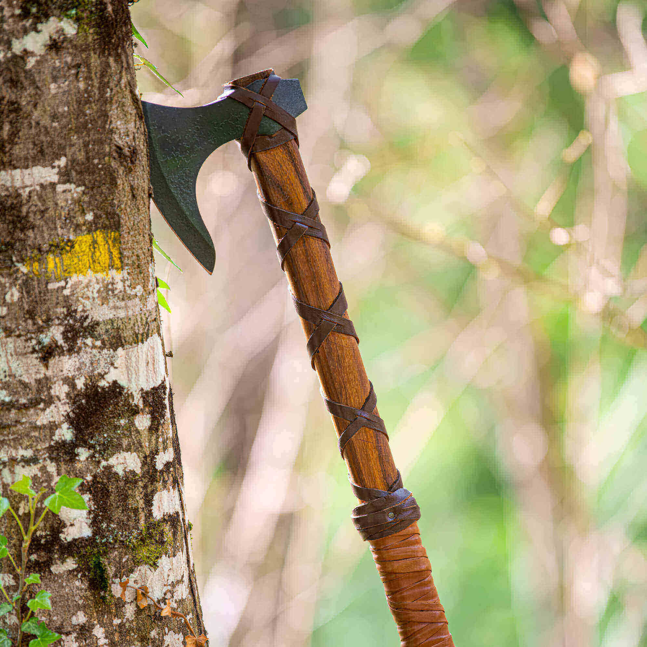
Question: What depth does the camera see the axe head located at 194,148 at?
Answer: Approximately 28.4 inches

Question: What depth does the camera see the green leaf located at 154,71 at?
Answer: Approximately 29.9 inches

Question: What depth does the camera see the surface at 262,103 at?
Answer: Approximately 28.2 inches

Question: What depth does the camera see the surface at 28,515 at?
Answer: Approximately 24.7 inches

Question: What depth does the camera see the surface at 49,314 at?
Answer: Approximately 25.0 inches

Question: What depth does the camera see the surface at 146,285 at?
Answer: Approximately 26.3 inches

